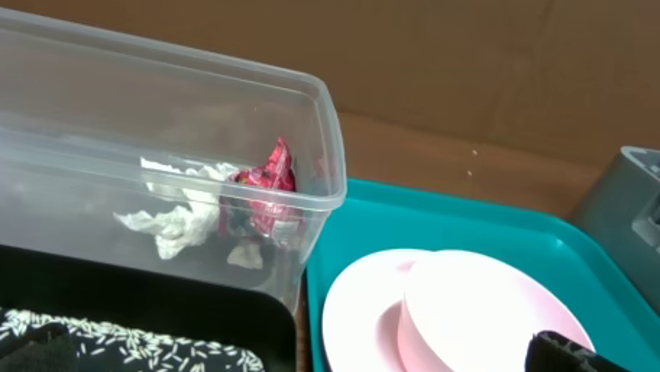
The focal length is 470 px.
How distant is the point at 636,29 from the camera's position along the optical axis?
1.967 ft

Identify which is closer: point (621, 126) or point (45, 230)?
point (45, 230)

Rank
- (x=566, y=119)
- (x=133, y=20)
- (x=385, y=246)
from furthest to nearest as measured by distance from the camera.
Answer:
1. (x=566, y=119)
2. (x=133, y=20)
3. (x=385, y=246)

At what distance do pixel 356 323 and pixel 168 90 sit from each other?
242 mm

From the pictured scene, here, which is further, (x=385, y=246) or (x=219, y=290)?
(x=385, y=246)

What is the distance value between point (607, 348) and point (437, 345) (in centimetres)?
19.4

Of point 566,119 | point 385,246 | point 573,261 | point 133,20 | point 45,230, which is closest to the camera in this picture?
point 45,230

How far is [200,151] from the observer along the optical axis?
419mm

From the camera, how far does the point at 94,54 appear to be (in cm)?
36.4

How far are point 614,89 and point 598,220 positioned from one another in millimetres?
251

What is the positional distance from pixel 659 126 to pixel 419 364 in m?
0.60

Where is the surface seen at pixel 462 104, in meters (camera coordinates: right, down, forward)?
(0.176, -0.108, 0.639)

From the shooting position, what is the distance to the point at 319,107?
360 millimetres

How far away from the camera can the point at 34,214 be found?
10.35 inches

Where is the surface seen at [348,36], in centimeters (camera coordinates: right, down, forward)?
(2.1, -18.3, 58.0)

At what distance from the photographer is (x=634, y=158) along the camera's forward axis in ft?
1.57

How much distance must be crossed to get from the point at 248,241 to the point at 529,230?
1.095 feet

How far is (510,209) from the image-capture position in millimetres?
487

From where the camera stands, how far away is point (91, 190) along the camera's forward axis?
0.25 meters

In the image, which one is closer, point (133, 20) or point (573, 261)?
point (573, 261)

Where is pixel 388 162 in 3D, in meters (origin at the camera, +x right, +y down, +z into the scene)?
(0.066, -0.026, 0.542)

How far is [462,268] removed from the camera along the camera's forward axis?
1.073 ft

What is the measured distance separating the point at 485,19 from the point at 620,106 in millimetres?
239
